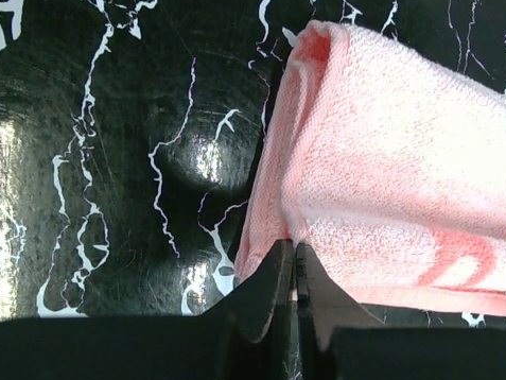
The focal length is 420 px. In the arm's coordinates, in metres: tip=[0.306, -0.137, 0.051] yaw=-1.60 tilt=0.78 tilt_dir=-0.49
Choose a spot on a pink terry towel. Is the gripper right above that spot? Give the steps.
Pink terry towel: at (437, 195)
Going straight down, the gripper lands at: (258, 228)
Gap right in the picture ≈ 0.079 m
Gap up in the picture ≈ 0.015 m
Picture right, in the arm's axes = (cos(yaw), sin(yaw)) = (cos(-1.60), sin(-1.60)) = (-0.029, -1.000)
Picture up, in the arm's axes = (-sin(yaw), cos(yaw)) = (1.000, -0.029)
Move = gap right · picture right + gap up · picture up = 0.079 · (-0.029, -1.000) + 0.015 · (1.000, -0.029) = (0.013, -0.079) m
New position = tip + move = (0.306, -0.137) + (0.013, -0.079) = (0.319, -0.216) m
Distance to move = √(0.013² + (-0.079)²) = 0.080 m
Lined up (within 0.02 m)? 0.080 ≥ 0.02, so no
